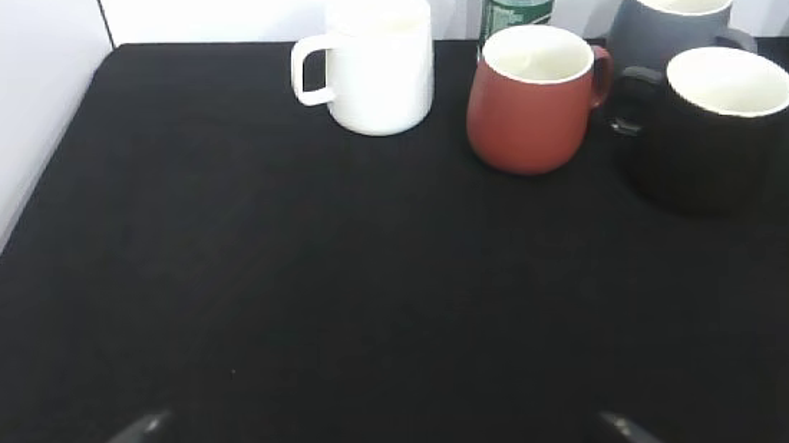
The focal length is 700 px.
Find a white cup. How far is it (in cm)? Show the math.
Location: (379, 91)
Endpoints: (291, 62), (432, 62)
Size in the image = 432 − 291 = 141 px
Actual size ≈ 10.8 cm
Distance from the camera = focal length × actual size / size in the image = 700 × 10.8 / 141 = 53.6 cm
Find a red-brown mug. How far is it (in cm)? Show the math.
Location: (557, 95)
Endpoints: (516, 172), (557, 29)
Size in the image = √((557 − 516)² + (172 − 29)²) = 149 px
Actual size ≈ 10.8 cm
Distance from the camera = focal length × actual size / size in the image = 700 × 10.8 / 149 = 50.7 cm
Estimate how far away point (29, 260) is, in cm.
47.0
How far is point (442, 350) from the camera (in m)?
0.41
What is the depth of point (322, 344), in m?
0.41
